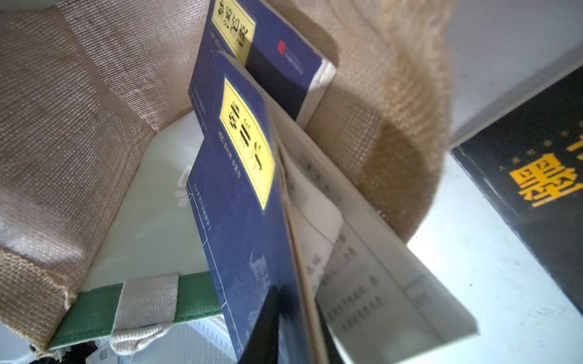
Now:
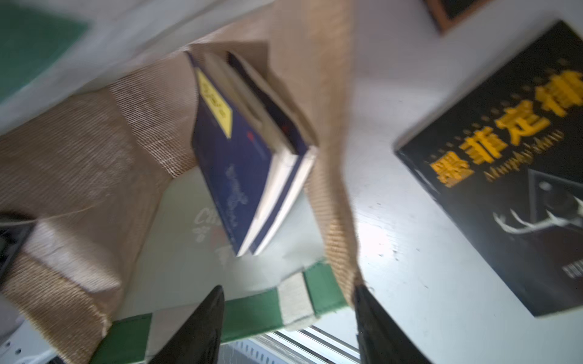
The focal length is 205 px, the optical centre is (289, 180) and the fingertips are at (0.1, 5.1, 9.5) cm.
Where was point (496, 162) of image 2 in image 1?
out of view
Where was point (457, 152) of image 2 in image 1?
[561, 156]
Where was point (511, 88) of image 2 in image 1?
out of view
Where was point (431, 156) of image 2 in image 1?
[512, 160]
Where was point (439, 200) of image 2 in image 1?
[516, 224]
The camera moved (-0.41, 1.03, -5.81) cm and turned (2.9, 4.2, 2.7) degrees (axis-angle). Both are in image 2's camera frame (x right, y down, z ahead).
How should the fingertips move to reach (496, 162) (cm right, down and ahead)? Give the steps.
Same point in image 1: out of view, so can't triangulate
Estimated depth ≈ 19.0 cm
Right of the camera ≈ 19.3 cm
Down from the camera ≈ -1.5 cm
From the fingertips = (right, down, depth) − fingertips = (19.3, -1.5, 19.0) − (0.1, 5.1, 9.5) = (19.2, -6.6, 9.5) cm
Between the fingers? no
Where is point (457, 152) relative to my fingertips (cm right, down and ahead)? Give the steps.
Same point in image 1: (561, 156)
Lens distortion: small
Corrected for the turn = (561, 156) rotated by (-2.9, -4.2, -2.7) degrees = (521, 157)
Parallax in x = 521 − 457 = 64 px
Pixels from centre = 521 − 289 = 232 px
Depth = (focal length × move right − pixels from centre × move ahead) ÷ parallax = (205 × (-0.41) − 232 × (-5.81)) ÷ 64 = (-84.05 − (-1347.92)) ÷ 64 = 1263.87 ÷ 64 = 19.7 cm
Right of the camera ≈ 16.2 cm
Down from the camera ≈ -2.5 cm
From the fingertips = (right, down, depth) − fingertips = (16.2, -2.5, 19.7) − (0.1, 5.1, 9.5) = (16.1, -7.6, 10.2) cm
Between the fingers? no
